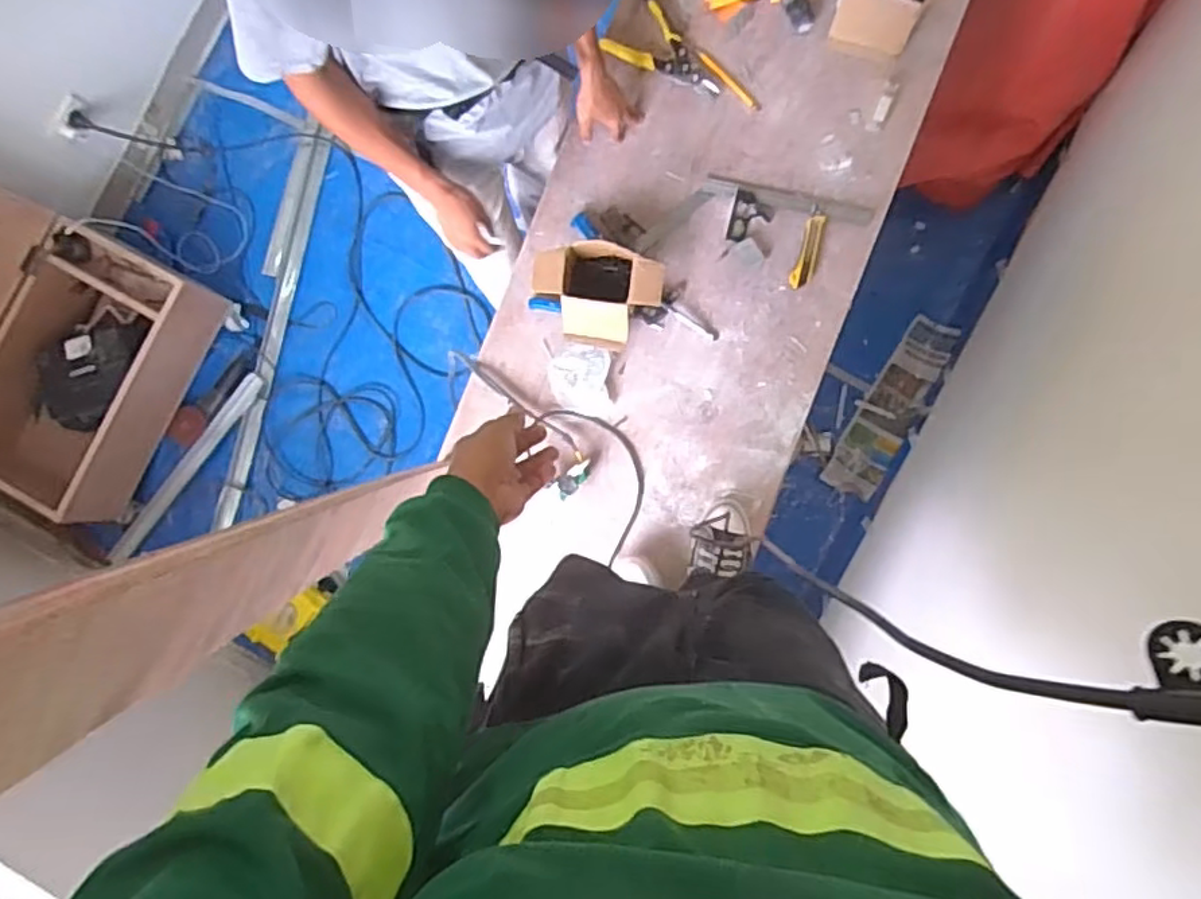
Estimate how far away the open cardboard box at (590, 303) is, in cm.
138.7
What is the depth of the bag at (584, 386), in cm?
142.4
